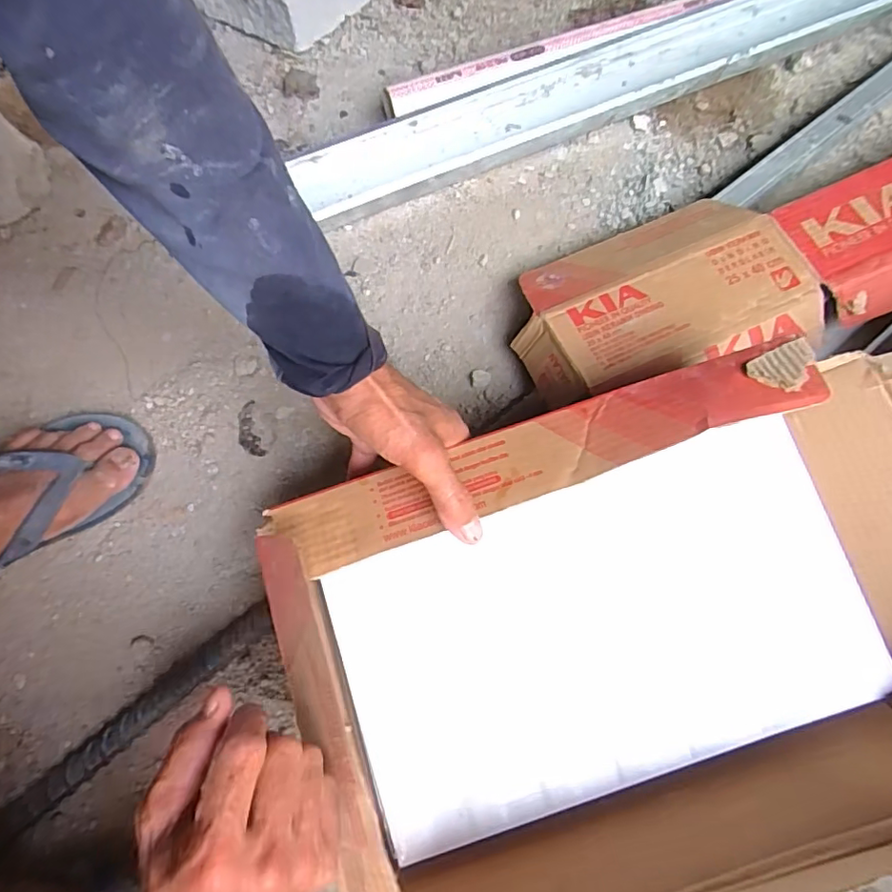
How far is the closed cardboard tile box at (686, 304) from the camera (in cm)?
53.2
